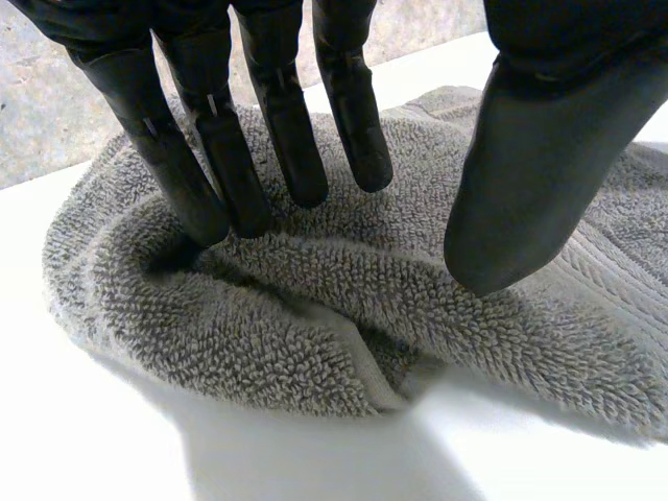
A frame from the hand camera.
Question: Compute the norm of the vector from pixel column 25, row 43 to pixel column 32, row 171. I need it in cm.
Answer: approximately 17 centimetres

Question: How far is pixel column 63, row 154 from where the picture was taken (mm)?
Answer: approximately 592 millimetres

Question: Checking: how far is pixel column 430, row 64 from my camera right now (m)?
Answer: approximately 0.72 metres

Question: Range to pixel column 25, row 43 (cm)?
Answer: approximately 53 centimetres

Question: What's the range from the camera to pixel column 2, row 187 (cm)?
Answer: approximately 57 centimetres

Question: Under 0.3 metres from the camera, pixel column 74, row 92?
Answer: no

